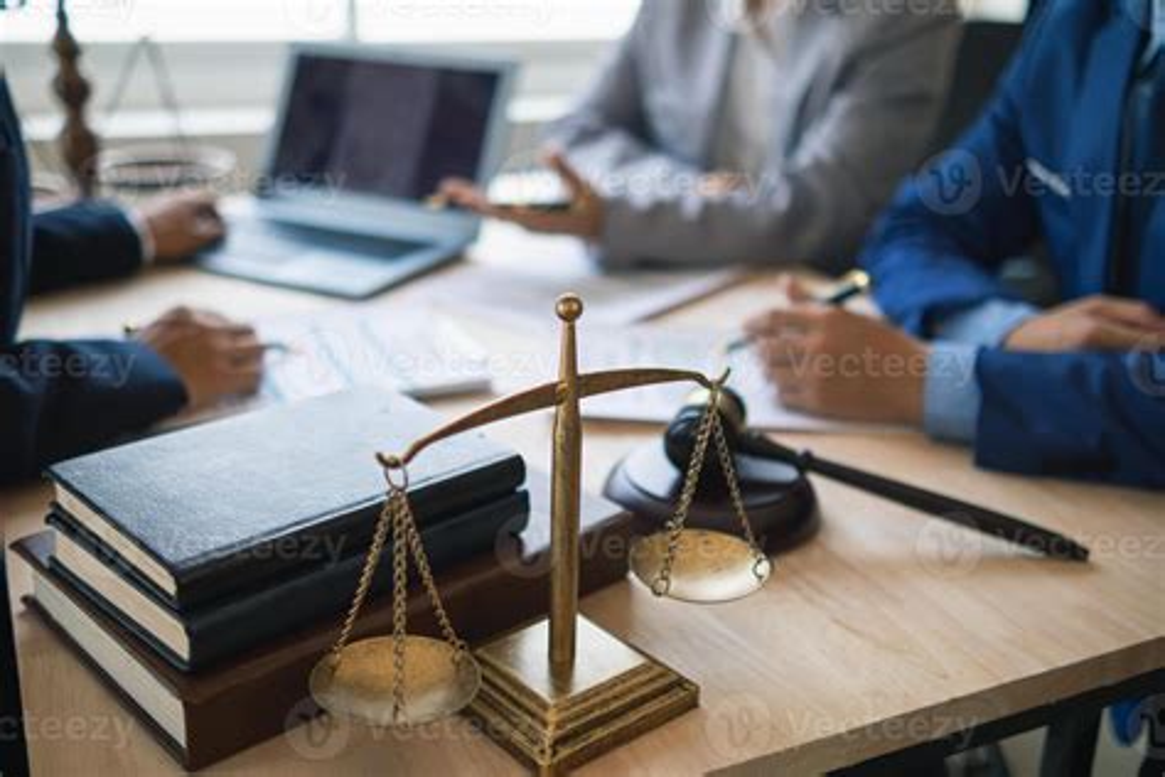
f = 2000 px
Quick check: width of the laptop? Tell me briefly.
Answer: 0.28 meters, roughly.
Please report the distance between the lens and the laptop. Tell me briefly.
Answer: Estimated at 2.33 meters.
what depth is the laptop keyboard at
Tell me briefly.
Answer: 2.30 meters, roughly.
